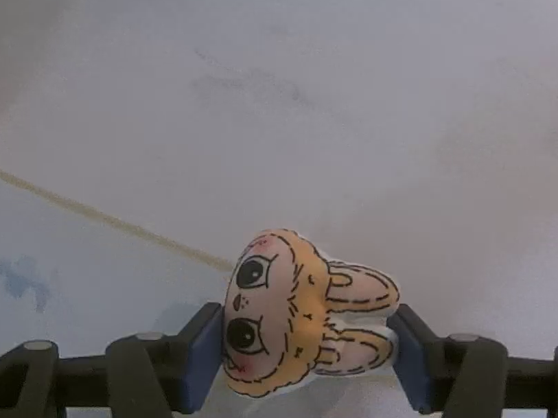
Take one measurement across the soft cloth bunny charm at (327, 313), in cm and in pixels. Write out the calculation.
Real size ~ 4.4 cm
Opposite edges: (224, 313), (392, 313)
Size in pixels = 392 - 224 = 168 px
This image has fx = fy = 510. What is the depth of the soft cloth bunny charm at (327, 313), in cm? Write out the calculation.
Depth = focal length * real size / size in pixels = 510 * 4.4 / 168 = 13.4 cm
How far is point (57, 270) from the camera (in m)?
0.19
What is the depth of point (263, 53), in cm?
25.5
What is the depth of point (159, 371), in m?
0.09
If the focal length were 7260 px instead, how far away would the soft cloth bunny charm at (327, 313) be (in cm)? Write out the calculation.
Depth = focal length * real size / size in pixels = 7260 * 4.4 / 168 = 190.1 cm
